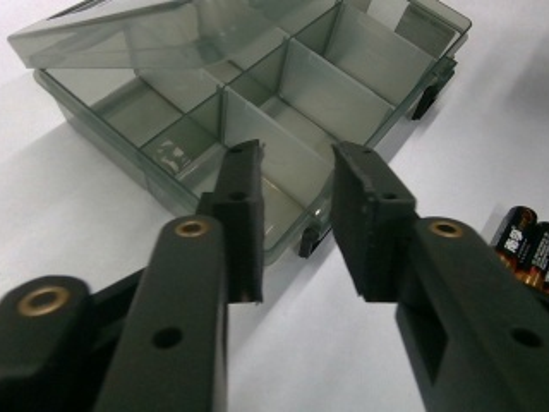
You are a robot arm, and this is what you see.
Question: Which is nearer to the camera, would you say: the box seen at (254, 112) or the spot at pixel (434, 23)?
Answer: box seen at (254, 112)

Question: What depth would a depth sensor at the camera report for the spot at pixel (167, 256) (millimeters)? Number only.
Answer: 71

Question: How far away does the white table seen at (16, 239) sit from the point where this was shot (millimeters)? Number only.
Answer: 160

